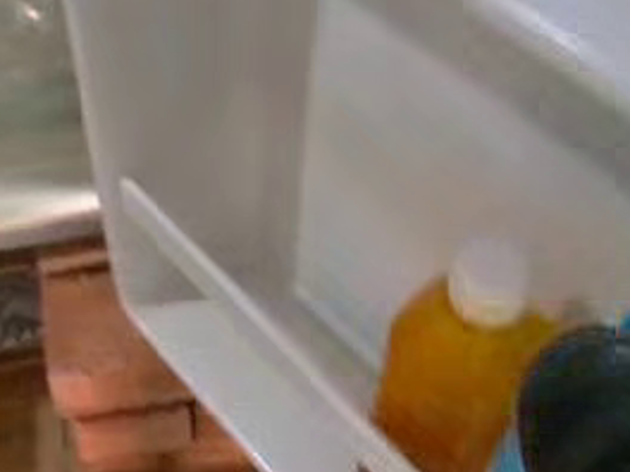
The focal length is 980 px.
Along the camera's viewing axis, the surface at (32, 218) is seventy-three centimetres out.
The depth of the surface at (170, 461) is eighty-two centimetres.
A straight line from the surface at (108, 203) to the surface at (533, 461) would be forty-four centimetres long.
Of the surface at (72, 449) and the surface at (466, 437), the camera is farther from the surface at (72, 449).
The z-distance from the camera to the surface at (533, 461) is ten centimetres.
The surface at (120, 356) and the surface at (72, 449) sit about twenty centimetres from each other.
